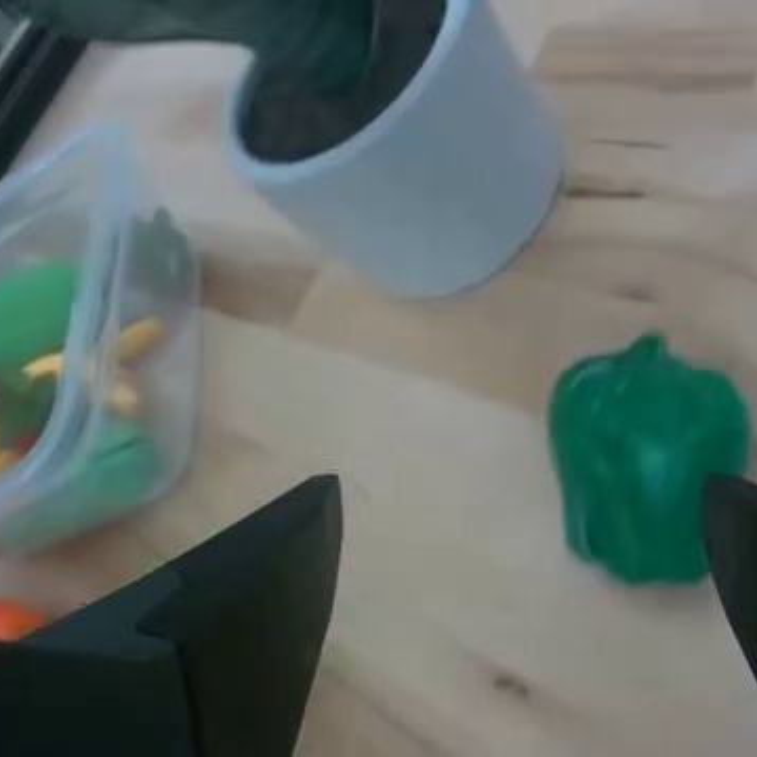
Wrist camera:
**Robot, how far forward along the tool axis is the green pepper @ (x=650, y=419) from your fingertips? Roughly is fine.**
4 centimeters

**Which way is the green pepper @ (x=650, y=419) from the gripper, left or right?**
right

